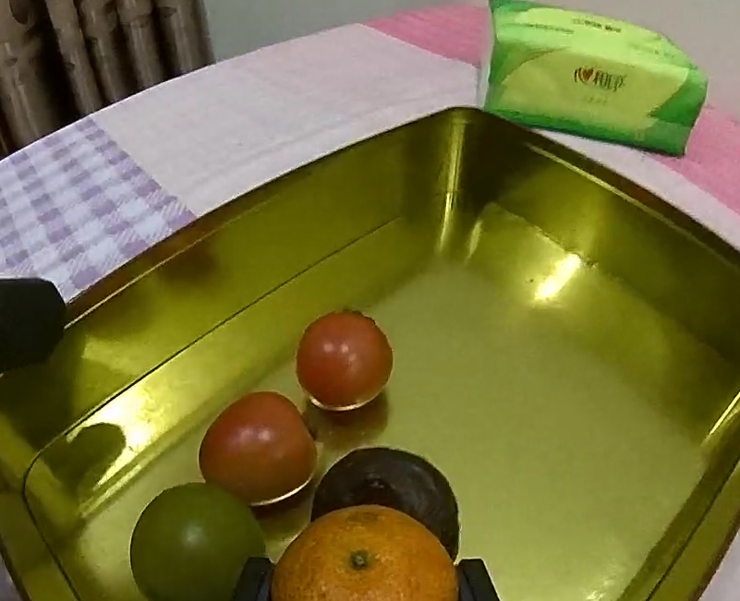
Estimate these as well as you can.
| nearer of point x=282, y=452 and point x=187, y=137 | Point x=282, y=452 |
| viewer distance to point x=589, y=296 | 0.223 m |
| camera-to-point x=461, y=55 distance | 0.423 m |
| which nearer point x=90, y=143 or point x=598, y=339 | Point x=598, y=339 |
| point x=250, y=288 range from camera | 0.214 m |
